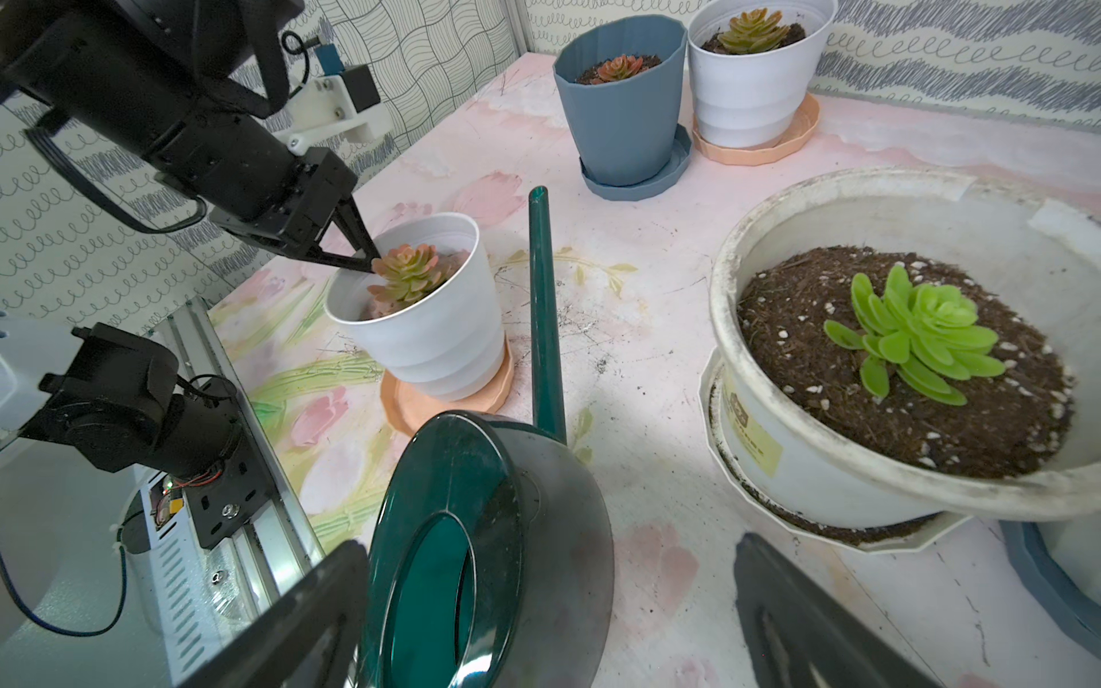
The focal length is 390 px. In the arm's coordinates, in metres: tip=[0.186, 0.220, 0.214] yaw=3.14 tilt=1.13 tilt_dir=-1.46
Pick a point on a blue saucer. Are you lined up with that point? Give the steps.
Blue saucer: at (663, 180)
Spot straight below the gripper: (617, 615)
Offset right in the image ≈ 0.094 m
Offset up in the image ≈ 0.382 m
Image right, in the arm's axes = (cos(yaw), sin(yaw)) = (cos(3.14), sin(3.14)) = (-1.000, 0.002)
Image up, in the arm's axes = (-sin(yaw), cos(yaw)) = (-0.002, -1.000)
Move = offset right · image right + offset up · image up = 0.094 · (-1.000, 0.002) + 0.382 · (-0.002, -1.000) = (-0.095, -0.382) m
New position = tip + move = (0.186, 0.220) + (-0.095, -0.382) = (0.091, -0.162) m
Distance to move = √((-0.095)² + (-0.382)²) = 0.394 m
Lined up (within 0.02 m)? 0.394 ≥ 0.02, so no
